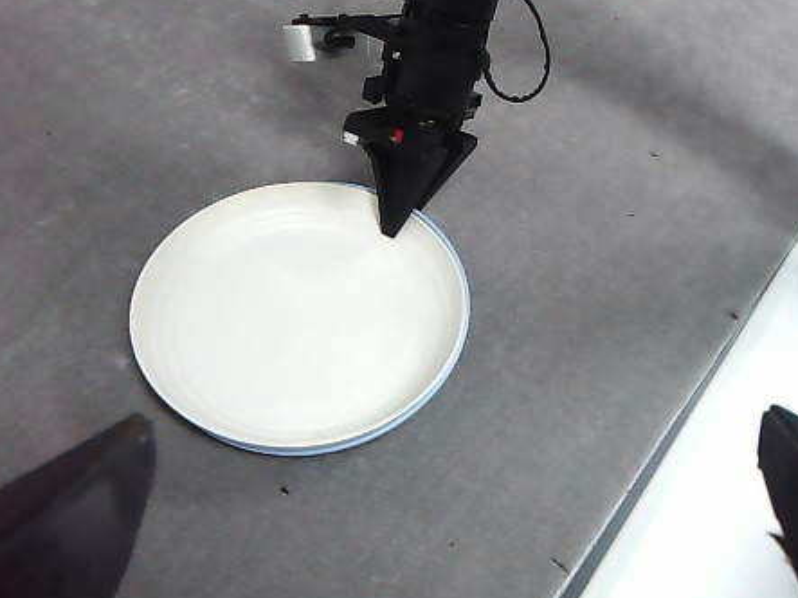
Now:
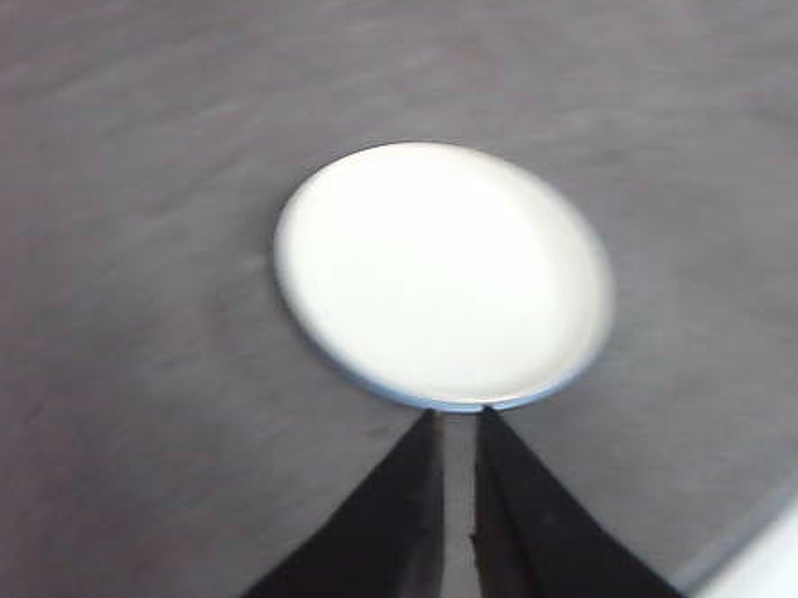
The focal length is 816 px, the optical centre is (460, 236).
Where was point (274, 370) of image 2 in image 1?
[167, 460]
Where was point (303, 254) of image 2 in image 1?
[169, 338]
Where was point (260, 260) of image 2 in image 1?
[124, 357]
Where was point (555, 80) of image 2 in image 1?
hidden
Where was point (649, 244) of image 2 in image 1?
[505, 230]
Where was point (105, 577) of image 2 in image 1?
out of view
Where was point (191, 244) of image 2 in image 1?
[53, 359]
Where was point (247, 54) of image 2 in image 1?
[67, 153]
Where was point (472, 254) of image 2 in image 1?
[338, 289]
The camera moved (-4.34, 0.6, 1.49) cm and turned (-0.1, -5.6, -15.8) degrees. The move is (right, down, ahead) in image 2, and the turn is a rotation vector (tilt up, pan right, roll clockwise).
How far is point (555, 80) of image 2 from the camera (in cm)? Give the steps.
Match in image 1: hidden, so can't triangulate
Estimated depth ≈ 68.0 cm
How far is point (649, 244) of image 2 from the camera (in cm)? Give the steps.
Match in image 1: (505, 230)
Lens distortion: small
Without the rotation = (505, 230) rotated by (0.1, 5.6, 15.8) degrees = (585, 252)
Disparity in x = 585 − 649 = -64 px
Pixels from centre = 585 − 460 = 125 px
Depth = (focal length × move right − pixels from centre × move ahead) ÷ disparity = (816 × (-4.34) − 125 × 1.49) ÷ (-64) = (-3541.44 − 186.25) ÷ (-64) = -3727.69 ÷ (-64) = 58.2 cm
